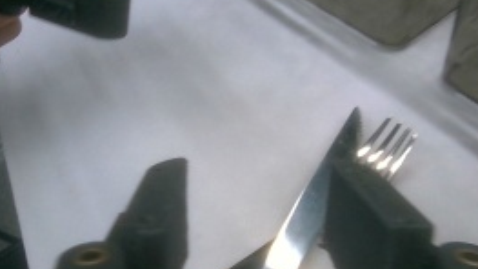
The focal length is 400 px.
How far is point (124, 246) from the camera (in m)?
0.07
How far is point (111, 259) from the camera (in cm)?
6.5
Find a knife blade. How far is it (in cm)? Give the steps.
Location: (300, 229)
Opposite edges: (274, 242), (303, 258)
Size in pixels = √((303 - 274)² + (258 - 242)²) = 33 px
Physical size ≈ 1.4 cm
Distance = focal length × physical size / size in pixels = 400 × 1.4 / 33 = 17.0 cm
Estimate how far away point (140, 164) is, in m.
0.23
